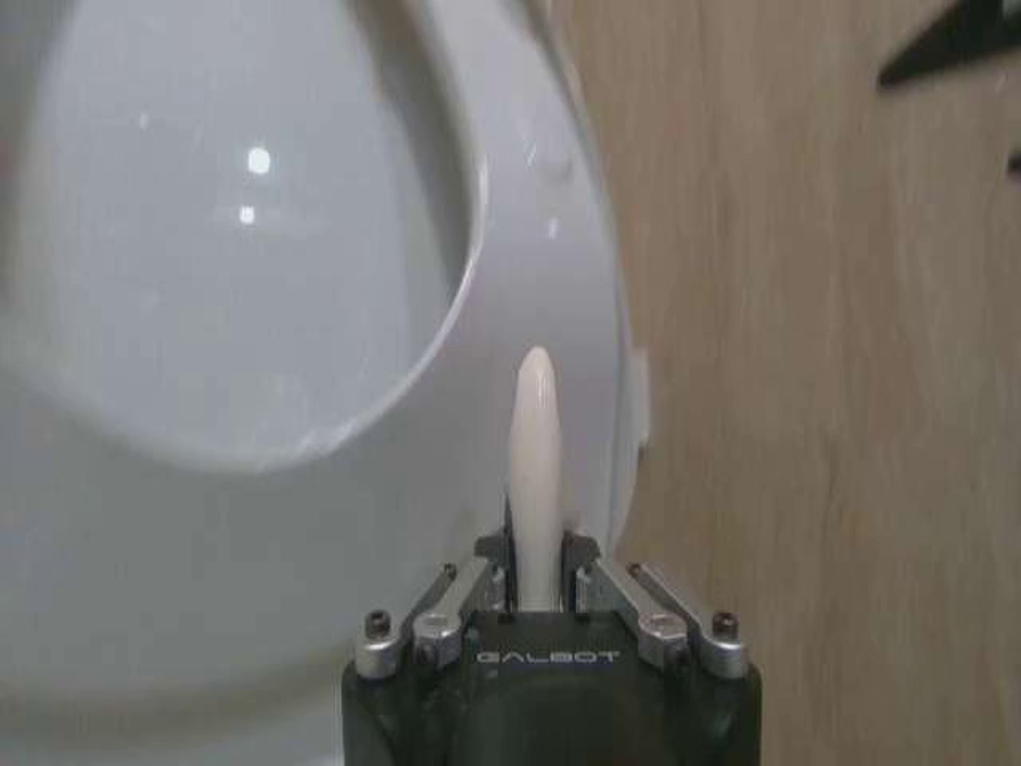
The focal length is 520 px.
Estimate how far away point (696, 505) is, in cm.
57.7
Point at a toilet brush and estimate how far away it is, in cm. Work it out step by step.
Pixel: (538, 461)
Edge pixels: (508, 480), (559, 478)
Apparent size = sqrt((559 - 508)^2 + (480 - 478)^2) = 51 px
Physical size ≈ 1.8 cm
Distance = focal length * physical size / apparent size = 520 * 1.8 / 51 = 18.4 cm
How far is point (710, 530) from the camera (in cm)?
56.2
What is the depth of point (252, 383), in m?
0.255
